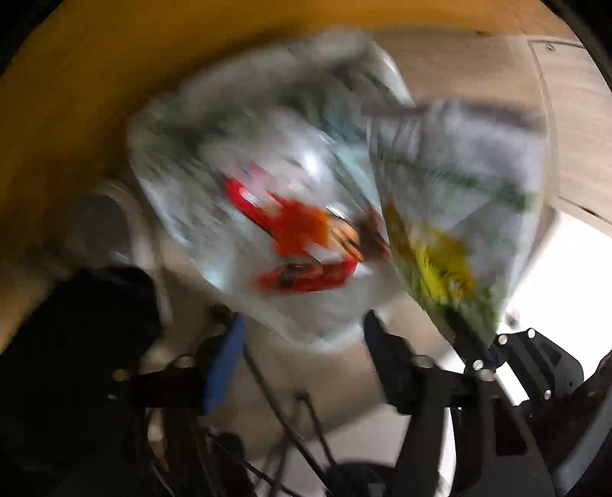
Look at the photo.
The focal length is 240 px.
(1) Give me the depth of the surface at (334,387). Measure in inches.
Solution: The image puts the surface at (334,387) at a depth of 25.0 in.
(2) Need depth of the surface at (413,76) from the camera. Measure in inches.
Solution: The distance between the camera and the surface at (413,76) comes out to 13.1 in.
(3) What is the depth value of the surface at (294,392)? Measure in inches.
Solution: By my estimate, the surface at (294,392) is 23.4 in from the camera.
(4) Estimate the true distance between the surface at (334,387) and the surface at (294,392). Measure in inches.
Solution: The surface at (334,387) and the surface at (294,392) sit about 5.0 in from each other.
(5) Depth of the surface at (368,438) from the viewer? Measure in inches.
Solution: Relative to the camera, the surface at (368,438) sits at a depth of 22.2 in.
